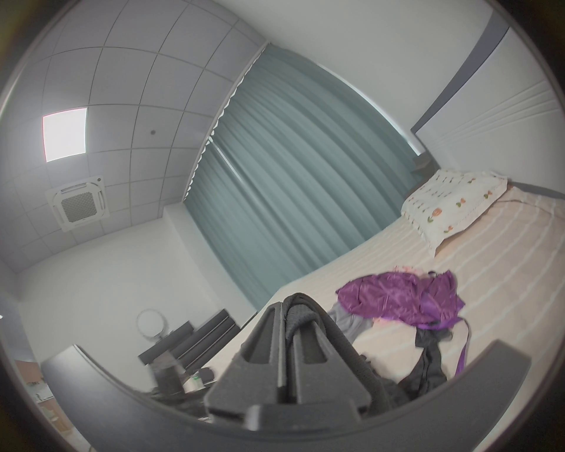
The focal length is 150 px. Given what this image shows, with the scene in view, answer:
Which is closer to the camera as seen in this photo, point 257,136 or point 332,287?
point 332,287

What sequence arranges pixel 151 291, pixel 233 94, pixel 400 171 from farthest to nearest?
pixel 151 291 → pixel 233 94 → pixel 400 171

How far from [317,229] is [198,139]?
7.521ft

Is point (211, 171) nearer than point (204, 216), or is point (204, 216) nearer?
point (211, 171)

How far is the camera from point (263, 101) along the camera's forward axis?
1546mm

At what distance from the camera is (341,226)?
1.560 meters

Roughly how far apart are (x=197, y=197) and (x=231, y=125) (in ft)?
5.050

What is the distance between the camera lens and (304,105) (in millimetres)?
1358

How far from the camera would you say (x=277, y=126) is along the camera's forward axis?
157.5cm

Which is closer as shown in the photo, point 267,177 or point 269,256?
point 267,177

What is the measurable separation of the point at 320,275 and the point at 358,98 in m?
1.706

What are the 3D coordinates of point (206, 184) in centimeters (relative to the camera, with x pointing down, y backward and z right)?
(-73.2, -247.0, -132.8)

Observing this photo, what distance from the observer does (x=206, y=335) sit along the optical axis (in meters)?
1.997

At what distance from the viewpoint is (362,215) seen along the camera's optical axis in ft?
4.650

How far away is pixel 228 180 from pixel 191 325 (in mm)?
2346

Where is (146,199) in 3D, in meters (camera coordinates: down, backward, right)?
(-0.484, -2.181, -2.470)

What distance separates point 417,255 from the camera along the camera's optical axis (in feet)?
1.669

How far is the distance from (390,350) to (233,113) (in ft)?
8.624

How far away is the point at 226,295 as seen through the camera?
8.557 feet

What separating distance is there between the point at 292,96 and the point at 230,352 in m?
2.463

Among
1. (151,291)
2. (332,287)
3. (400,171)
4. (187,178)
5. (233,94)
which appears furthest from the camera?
(187,178)

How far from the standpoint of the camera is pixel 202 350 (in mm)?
1789

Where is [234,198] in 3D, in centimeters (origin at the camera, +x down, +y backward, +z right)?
(-42.1, -221.2, -71.6)
